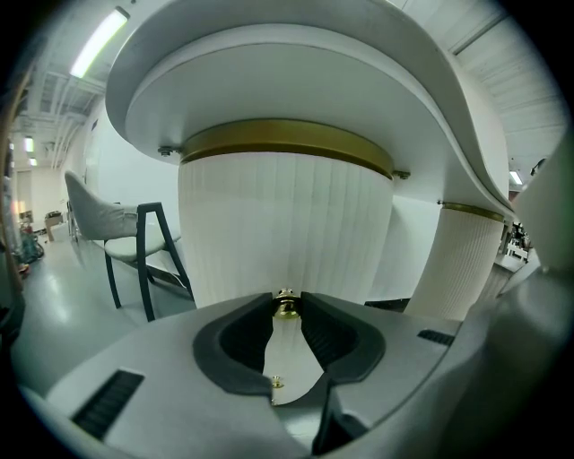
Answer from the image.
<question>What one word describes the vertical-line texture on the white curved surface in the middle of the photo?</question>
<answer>Ribbed</answer>
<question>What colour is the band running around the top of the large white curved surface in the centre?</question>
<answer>Gold</answer>
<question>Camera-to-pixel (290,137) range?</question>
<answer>10.5 cm</answer>
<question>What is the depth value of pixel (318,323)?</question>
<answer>7.9 cm</answer>
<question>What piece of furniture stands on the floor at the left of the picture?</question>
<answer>A chair</answer>
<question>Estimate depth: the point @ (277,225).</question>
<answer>11.1 cm</answer>
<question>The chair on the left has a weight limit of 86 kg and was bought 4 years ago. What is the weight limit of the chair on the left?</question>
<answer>86 kg</answer>
